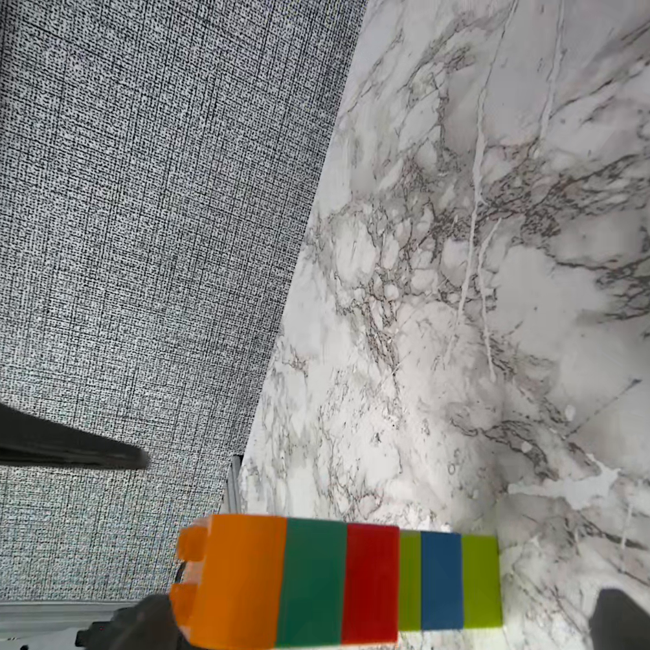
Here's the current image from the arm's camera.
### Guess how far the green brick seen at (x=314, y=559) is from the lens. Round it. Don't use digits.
fourteen centimetres

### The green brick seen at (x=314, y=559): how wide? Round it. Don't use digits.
two centimetres

